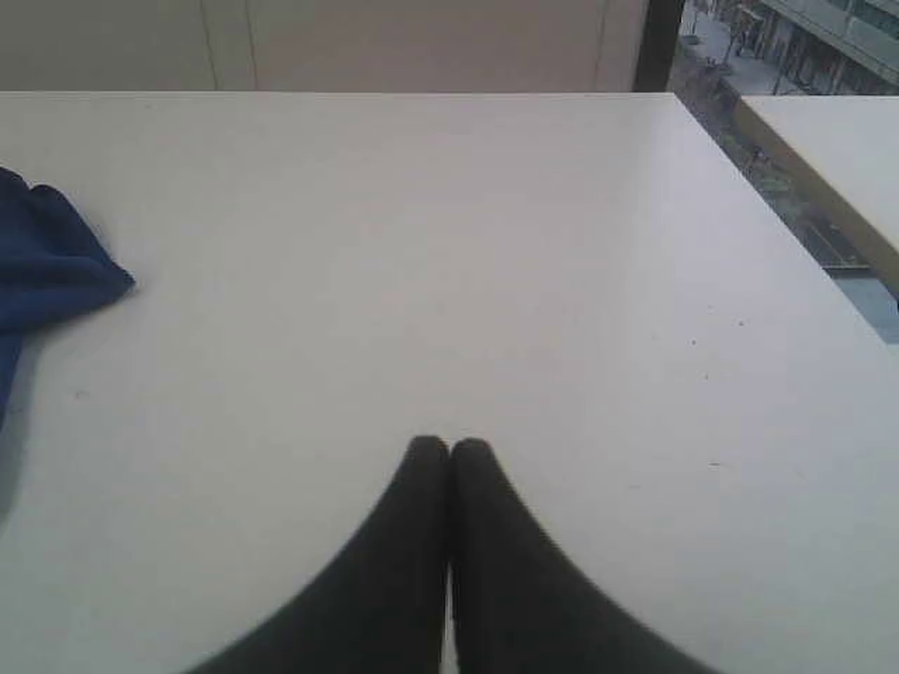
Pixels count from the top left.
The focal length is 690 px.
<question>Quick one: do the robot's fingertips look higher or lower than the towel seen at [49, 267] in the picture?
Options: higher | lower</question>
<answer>lower</answer>
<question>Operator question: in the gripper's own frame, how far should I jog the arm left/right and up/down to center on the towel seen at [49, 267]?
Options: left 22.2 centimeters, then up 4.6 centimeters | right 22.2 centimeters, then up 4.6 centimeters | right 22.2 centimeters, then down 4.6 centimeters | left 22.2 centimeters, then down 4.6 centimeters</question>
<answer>left 22.2 centimeters, then down 4.6 centimeters</answer>
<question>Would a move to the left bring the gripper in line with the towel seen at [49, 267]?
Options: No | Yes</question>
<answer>Yes</answer>
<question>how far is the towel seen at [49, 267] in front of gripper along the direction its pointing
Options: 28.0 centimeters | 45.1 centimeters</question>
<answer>28.0 centimeters</answer>
